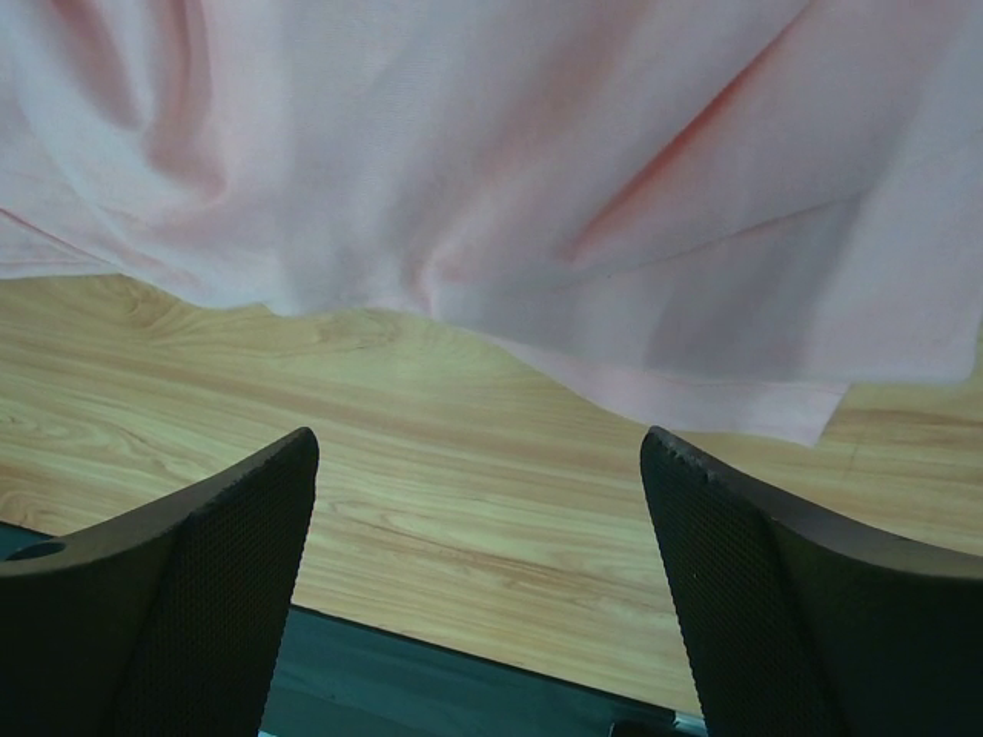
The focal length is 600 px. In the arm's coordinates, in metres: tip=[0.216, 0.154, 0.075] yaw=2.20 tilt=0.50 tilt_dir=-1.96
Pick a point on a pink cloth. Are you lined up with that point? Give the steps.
Pink cloth: at (745, 264)
Going straight down, the gripper lands at: (531, 350)
Error right in the image ≈ 0.062 m
Error up in the image ≈ 0.034 m
Image right, in the arm's axes = (cos(yaw), sin(yaw)) = (cos(2.20), sin(2.20)) = (-0.589, 0.808)
Image up, in the arm's axes = (-sin(yaw), cos(yaw)) = (-0.808, -0.589)
Move = error right · image right + error up · image up = 0.062 · (-0.589, 0.808) + 0.034 · (-0.808, -0.589) = (-0.064, 0.030) m
New position = tip + move = (0.216, 0.154) + (-0.064, 0.030) = (0.152, 0.184) m
Length of the move = √((-0.064)² + 0.030²) = 0.071 m
Lined up (within 0.02 m)? 0.071 ≥ 0.02, so no
